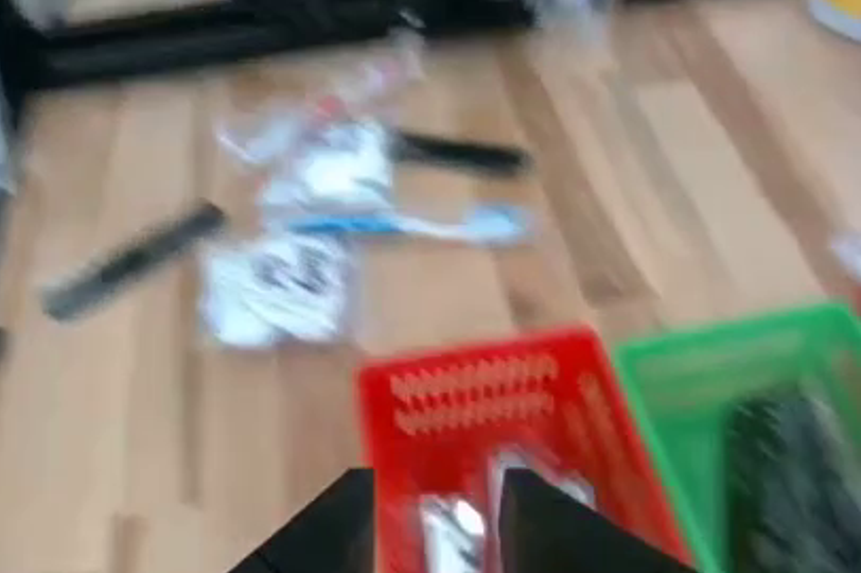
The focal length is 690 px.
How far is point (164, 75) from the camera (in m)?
0.550
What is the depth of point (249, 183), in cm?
47.2
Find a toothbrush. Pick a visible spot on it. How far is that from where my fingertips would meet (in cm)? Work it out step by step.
Where the fingertips would meet: at (438, 494), depth ≈ 10.9 cm
Toothbrush: at (493, 226), depth ≈ 42.8 cm
Ahead = object depth - fingertip depth = 42.8 - 10.9 = 31.9 cm
Right of the fingertips ≈ 6.5 cm
Down from the fingertips ≈ -11.3 cm
Distance = √(ahead² + right² + down²) = √(31.9² + 6.5² + (-11.3)²) = 34.5 cm
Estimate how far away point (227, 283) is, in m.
0.391
